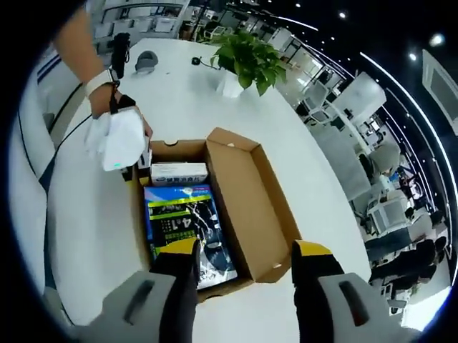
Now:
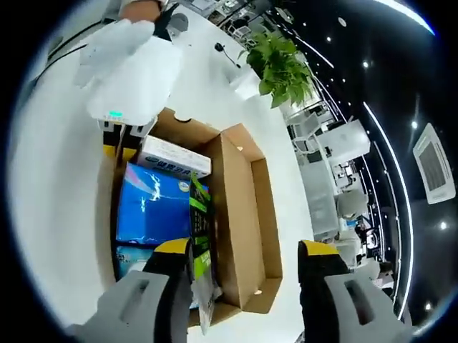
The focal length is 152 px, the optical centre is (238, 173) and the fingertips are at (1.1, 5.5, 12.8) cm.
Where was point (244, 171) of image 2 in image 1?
[242, 162]
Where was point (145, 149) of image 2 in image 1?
[153, 174]
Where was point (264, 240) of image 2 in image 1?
[279, 217]
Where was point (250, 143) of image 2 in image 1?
[237, 138]
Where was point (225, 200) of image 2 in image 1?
[220, 193]
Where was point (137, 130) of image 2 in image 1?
[142, 164]
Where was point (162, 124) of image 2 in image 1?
[160, 152]
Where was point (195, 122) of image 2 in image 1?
[182, 141]
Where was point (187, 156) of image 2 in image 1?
[185, 167]
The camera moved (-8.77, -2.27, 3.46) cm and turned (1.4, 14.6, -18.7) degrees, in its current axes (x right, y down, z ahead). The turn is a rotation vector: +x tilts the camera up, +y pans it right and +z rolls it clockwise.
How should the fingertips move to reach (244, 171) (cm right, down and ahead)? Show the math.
Match in image 1: (242, 162)
Lens distortion: small
Corrected for the turn = (242, 162) rotated by (-1.4, -14.6, 18.7) degrees = (206, 161)
Disparity in x = 206 − 244 = -38 px
Pixels from centre = 206 − 238 = -32 px
Depth = (focal length × move right − pixels from centre × move ahead) / disparity = (152 × (-8.77) − (-32) × 3.46) / (-38) = (-1333.04 − (-110.72)) / (-38) = -1222.32 / (-38) = 32.2 cm
Right of the camera = (x − centre x) × depth / focal length = (244 − 238) × 32.2 / 152 = 1.3 cm
Down from the camera = (y − centre y) × depth / focal length = (171 − 173) × 32.2 / 152 = -0.4 cm
Offset = (right, down, depth) − fingertips = (1.3, -0.4, 32.2) − (1.1, 5.5, 12.8) = (0.2, -5.9, 19.4) cm
Would the fingertips close on that exact spot? no
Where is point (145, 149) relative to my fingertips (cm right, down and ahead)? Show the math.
Match in image 1: (153, 174)
Lens distortion: noticeable, but triangulation still works here
Corrected for the turn = (153, 174) rotated by (-1.4, -14.6, 18.7) degrees = (98, 138)
Disparity in x = 98 − 145 = -47 px
Pixels from centre = 98 − 238 = -140 px
Depth = (focal length × move right − pixels from centre × move ahead) / disparity = (152 × (-8.77) − (-140) × 3.46) / (-47) = (-1333.04 − (-484.4)) / (-47) = -848.64 / (-47) = 18.1 cm
Right of the camera ≈ -13.0 cm
Down from the camera ≈ -3.3 cm
Offset = (right, down, depth) − fingertips = (-13.0, -3.3, 18.1) − (1.1, 5.5, 12.8) = (-14.1, -8.8, 5.3) cm
Would the fingertips close on that exact spot? no
